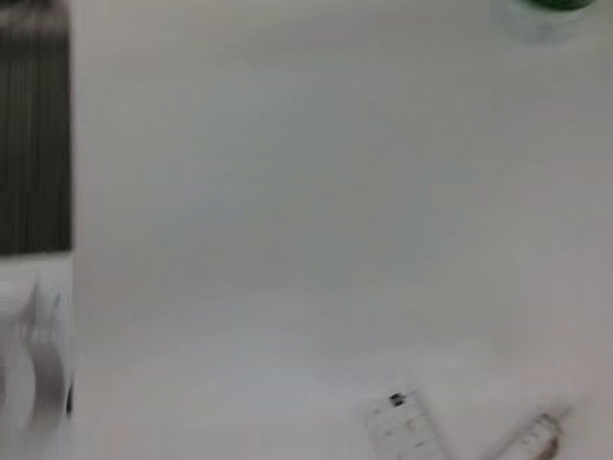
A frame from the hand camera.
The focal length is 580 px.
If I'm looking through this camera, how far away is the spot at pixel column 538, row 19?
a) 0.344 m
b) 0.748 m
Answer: a) 0.344 m
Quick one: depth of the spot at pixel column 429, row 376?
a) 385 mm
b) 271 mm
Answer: b) 271 mm
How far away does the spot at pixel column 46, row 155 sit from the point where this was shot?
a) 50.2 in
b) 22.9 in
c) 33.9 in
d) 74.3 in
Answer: a) 50.2 in
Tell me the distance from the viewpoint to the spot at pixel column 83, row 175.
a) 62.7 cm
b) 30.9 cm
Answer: b) 30.9 cm
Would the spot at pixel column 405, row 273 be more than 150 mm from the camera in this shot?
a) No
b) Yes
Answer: b) Yes
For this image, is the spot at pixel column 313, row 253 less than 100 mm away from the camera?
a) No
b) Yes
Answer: a) No
